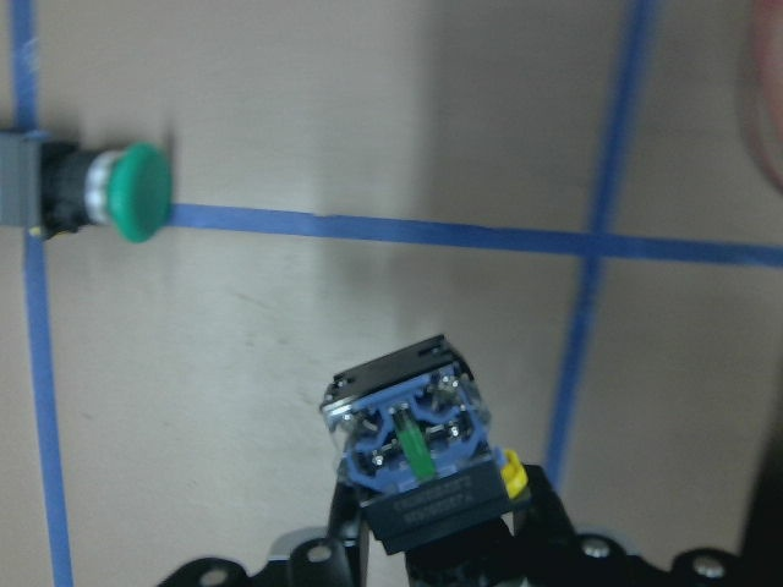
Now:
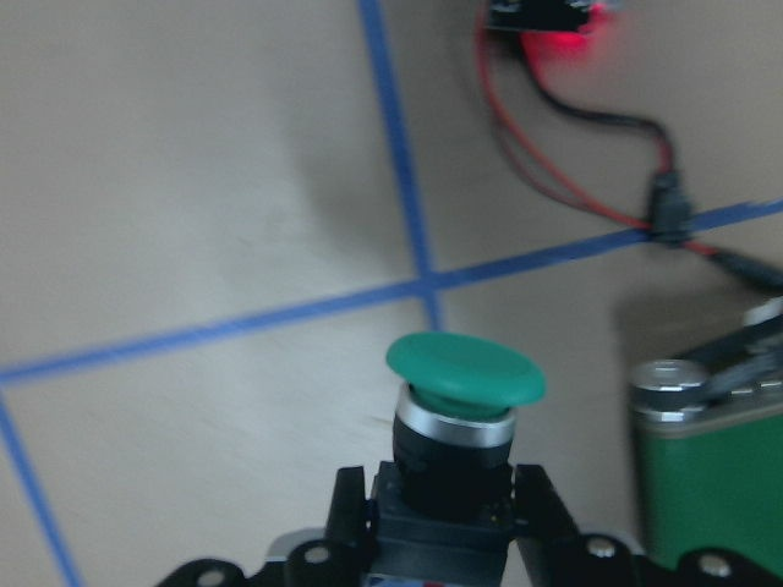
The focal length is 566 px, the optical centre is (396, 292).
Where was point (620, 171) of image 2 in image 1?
out of view
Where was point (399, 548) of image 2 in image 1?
moved
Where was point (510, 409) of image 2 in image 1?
moved
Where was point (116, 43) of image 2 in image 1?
out of view
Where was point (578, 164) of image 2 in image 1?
out of view
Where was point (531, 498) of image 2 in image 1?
on the gripper
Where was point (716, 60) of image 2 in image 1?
out of view
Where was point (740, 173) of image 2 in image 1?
out of view
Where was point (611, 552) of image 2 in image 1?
on the gripper
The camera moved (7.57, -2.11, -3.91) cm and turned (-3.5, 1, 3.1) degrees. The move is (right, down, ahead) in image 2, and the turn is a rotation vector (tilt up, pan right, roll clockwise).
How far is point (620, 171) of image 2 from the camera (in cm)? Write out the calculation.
Match in image 1: out of view, so can't triangulate
Estimated depth ≈ 29.6 cm
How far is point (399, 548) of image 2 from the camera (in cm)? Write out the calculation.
Match in image 1: it moved, so can't triangulate
Estimated depth ≈ 13.4 cm
